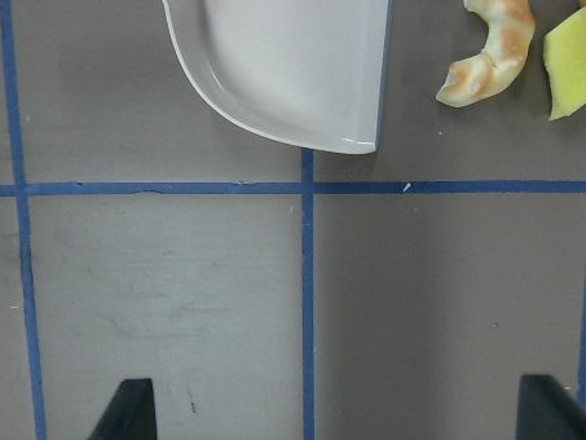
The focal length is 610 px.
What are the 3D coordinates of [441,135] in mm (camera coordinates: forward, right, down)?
(495, 121, -69)

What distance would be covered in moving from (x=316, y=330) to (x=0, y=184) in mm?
291

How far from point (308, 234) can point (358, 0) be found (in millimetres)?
190

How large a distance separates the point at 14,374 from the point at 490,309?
0.42 meters

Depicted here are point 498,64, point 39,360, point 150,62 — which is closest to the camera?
point 498,64

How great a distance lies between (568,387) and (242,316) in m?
0.29

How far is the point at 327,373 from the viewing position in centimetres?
52.1

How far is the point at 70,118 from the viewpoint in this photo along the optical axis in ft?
1.63

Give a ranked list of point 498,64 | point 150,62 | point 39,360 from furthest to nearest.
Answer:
point 39,360, point 150,62, point 498,64

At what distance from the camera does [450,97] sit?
0.47 metres

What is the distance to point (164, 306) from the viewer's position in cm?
51.5

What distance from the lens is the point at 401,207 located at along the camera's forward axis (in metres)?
0.50

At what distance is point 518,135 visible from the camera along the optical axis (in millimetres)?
495

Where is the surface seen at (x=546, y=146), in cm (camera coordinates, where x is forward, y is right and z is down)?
(49.6, 20.7, -6.0)

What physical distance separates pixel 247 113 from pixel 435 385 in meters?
0.28

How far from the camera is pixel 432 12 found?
48.4cm

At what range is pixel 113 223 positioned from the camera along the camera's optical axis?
507 millimetres

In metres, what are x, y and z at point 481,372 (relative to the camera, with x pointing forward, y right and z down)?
(0.519, 0.163, 0.131)

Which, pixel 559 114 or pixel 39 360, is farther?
pixel 39 360

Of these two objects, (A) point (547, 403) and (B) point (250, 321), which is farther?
(B) point (250, 321)

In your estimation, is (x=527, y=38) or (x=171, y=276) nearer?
(x=527, y=38)

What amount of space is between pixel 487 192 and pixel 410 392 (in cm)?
18.4

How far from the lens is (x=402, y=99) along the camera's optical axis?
0.49 meters
